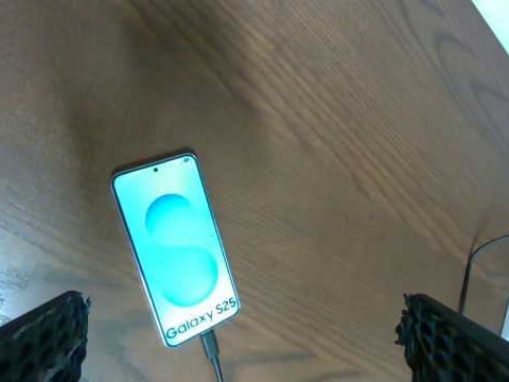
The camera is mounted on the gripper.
| the phone width | 0.069 m |
| camera depth of the phone | 0.268 m |
| length estimate for the phone | 0.145 m |
